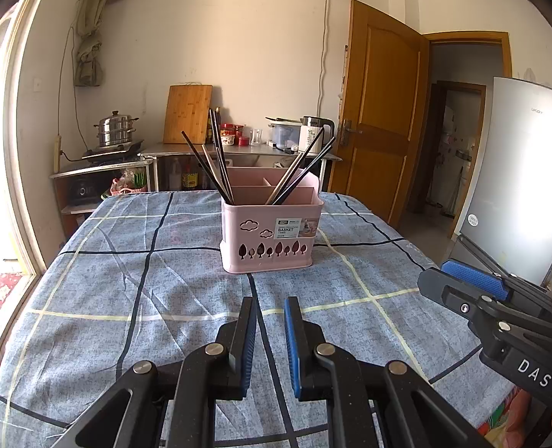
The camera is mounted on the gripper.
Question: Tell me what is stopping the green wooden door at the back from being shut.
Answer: The wooden door is brown, not green, and nothing can be clearly seen holding it open.

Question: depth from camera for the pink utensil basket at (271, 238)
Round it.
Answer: 35 cm

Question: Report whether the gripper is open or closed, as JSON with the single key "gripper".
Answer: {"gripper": "open"}

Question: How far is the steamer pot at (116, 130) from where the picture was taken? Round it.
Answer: 111 cm

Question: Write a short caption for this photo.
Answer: Gripper approaching a pink utensil basket

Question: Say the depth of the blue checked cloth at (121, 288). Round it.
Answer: 28 cm

